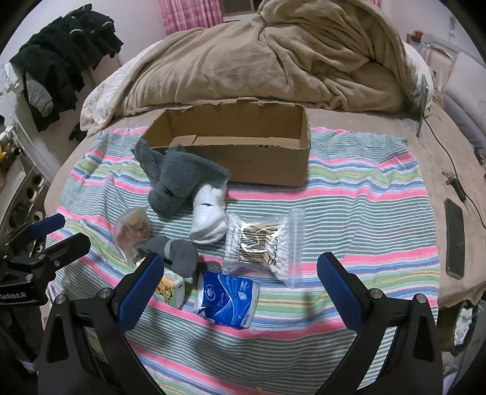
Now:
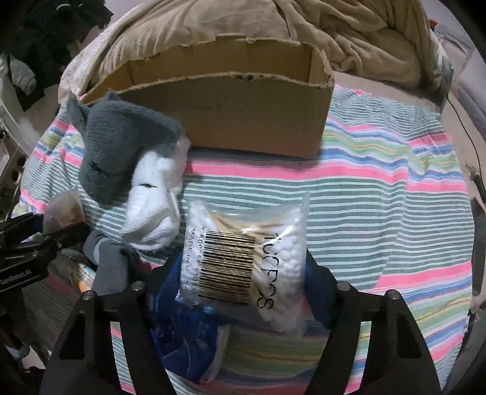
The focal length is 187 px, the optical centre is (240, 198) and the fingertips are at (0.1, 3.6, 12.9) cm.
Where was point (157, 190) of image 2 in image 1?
[215, 207]
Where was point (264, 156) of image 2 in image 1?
[273, 187]
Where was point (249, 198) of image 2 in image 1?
[265, 211]
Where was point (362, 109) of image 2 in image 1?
[341, 145]
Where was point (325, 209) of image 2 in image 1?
[309, 215]
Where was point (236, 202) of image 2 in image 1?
[258, 213]
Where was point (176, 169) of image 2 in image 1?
[222, 195]
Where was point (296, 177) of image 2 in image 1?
[293, 198]
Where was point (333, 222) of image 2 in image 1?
[314, 222]
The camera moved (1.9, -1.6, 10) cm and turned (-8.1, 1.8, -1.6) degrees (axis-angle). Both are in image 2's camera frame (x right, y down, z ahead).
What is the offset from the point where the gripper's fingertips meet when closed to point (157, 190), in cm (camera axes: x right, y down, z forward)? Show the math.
In image 1: (215, 207)
Lens distortion: too large to triangulate
Estimated depth ~ 11.5 cm
Right of the camera ~ -5.4 cm
Down from the camera ~ -0.5 cm
From the fingertips = (right, down, depth) - fingertips = (-5.4, -0.5, 11.5) - (0.1, 3.6, 12.9) = (-5.5, -4.1, -1.4) cm
Is that point where the fingertips would close? no
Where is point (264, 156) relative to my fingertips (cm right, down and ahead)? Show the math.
In image 1: (273, 187)
Lens distortion: small
With the camera's turn undone = (273, 187) rotated by (8.1, -1.8, 1.6) degrees = (268, 161)
Disparity in y = 161 - 156 = 5 px, too small to triangulate
Estimated depth ~ 15.1 cm
Right of the camera = (x - centre x) * depth / focal length = (264 - 240) * 15.1 / 187 = 1.9 cm
Down from the camera = (y - centre y) * depth / focal length = (156 - 198) * 15.1 / 187 = -3.4 cm
From the fingertips = (right, down, depth) - fingertips = (1.9, -3.4, 15.1) - (0.1, 3.6, 12.9) = (1.8, -7.0, 2.2) cm
Is that point where the fingertips would close? no
